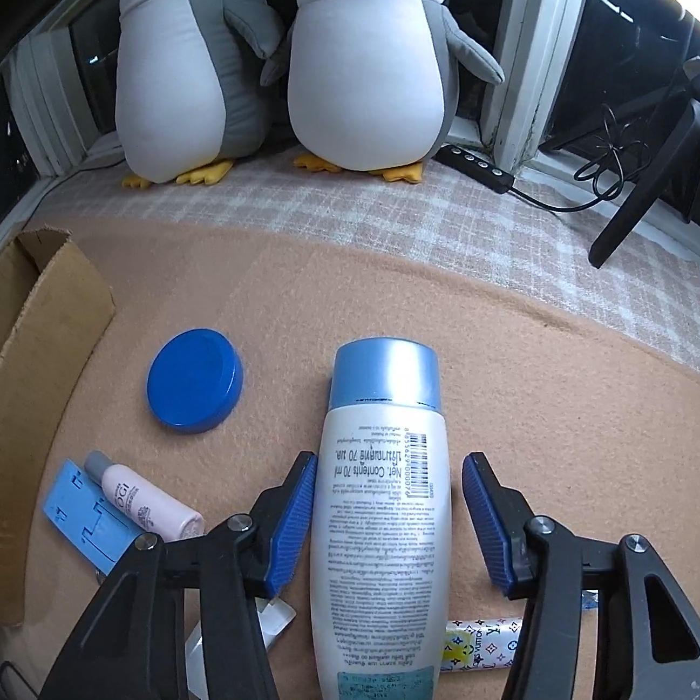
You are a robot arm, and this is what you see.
length of the light-blue cap located at <386, 374> = 4.0 centimetres.
closest to lens, the round dark-blue lid located at <194, 379> or the small pink tube located at <143, 497> = The small pink tube.
